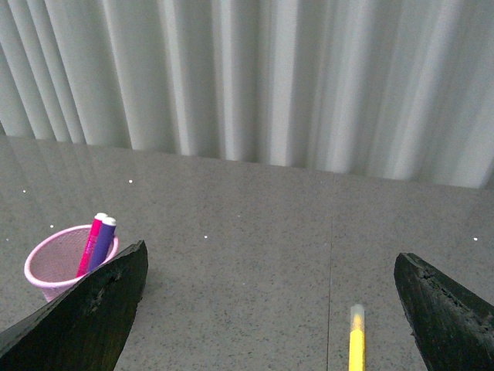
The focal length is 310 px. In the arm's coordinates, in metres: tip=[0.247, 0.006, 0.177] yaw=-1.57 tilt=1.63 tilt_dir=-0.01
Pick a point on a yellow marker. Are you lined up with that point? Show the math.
Yellow marker: pixel (357, 338)
Spot straight below the gripper: below the image
Gap right in the image ≈ 0.104 m
Gap up in the image ≈ 0.142 m
Image right, in the arm's axes = (cos(yaw), sin(yaw)) = (cos(-1.57), sin(-1.57)) = (0.001, -1.000)
Image up, in the arm's axes = (-sin(yaw), cos(yaw)) = (1.000, 0.001)
Move = gap right * image right + gap up * image up = 0.104 * (0.001, -1.000) + 0.142 * (1.000, 0.001) = (0.142, -0.104) m
New position = tip + move = (0.247, 0.006) + (0.142, -0.104) = (0.389, -0.098) m
Distance to move = sqrt(0.142^2 + (-0.104)^2) = 0.176 m
Lined up (within 0.02 m)? 0.176 >= 0.02, so no
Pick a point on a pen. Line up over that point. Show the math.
Pen: pixel (96, 222)
Spot straight below the gripper: below the image
Gap right in the image ≈ -0.175 m
Gap up in the image ≈ 0.203 m
Image right, in the arm's axes = (cos(yaw), sin(yaw)) = (cos(-1.57), sin(-1.57)) = (0.001, -1.000)
Image up, in the arm's axes = (-sin(yaw), cos(yaw)) = (1.000, 0.001)
Move = gap right * image right + gap up * image up = -0.175 * (0.001, -1.000) + 0.203 * (1.000, 0.001) = (0.203, 0.175) m
New position = tip + move = (0.247, 0.006) + (0.203, 0.175) = (0.450, 0.181) m
Distance to move = sqrt(0.203^2 + 0.175^2) = 0.268 m
Lined up before moving (within 0.02 m)? 0.268 >= 0.02, so no
